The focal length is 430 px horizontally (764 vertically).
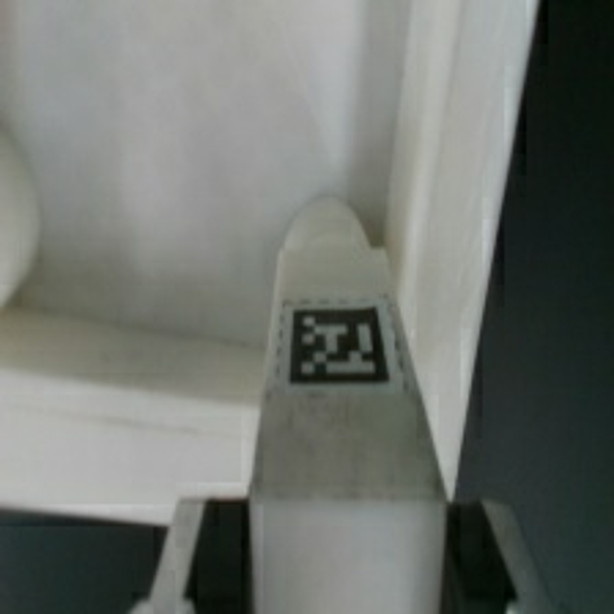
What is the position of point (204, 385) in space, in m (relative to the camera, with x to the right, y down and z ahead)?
(-0.036, 0.016, 0.143)

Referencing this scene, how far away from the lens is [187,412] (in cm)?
13.9

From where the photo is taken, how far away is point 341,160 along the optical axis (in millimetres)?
151

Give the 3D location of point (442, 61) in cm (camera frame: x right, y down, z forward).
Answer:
(3.6, -3.7, 12.0)

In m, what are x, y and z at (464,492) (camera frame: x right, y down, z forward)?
(0.065, 0.046, 0.185)

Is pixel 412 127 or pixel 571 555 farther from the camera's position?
pixel 571 555

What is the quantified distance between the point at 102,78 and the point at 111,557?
4.36 inches

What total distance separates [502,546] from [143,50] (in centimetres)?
12.9

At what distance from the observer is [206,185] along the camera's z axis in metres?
0.151

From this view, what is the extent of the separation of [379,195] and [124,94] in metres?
0.088

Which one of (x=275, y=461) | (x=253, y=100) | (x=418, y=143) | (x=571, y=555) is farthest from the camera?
(x=571, y=555)

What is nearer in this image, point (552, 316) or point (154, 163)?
point (154, 163)

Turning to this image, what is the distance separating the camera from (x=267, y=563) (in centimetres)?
7.0

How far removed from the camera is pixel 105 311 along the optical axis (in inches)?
6.21

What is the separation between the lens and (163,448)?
0.142m

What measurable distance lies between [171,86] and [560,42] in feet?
0.431

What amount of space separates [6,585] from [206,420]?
0.114 meters

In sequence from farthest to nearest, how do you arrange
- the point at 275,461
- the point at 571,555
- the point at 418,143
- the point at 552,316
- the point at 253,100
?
the point at 571,555, the point at 552,316, the point at 253,100, the point at 418,143, the point at 275,461

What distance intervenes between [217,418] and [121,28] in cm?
7.7

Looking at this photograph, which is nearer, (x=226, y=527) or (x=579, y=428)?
(x=226, y=527)

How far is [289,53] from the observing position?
0.143 metres

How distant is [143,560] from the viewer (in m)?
0.184

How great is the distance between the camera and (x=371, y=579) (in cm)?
7.1
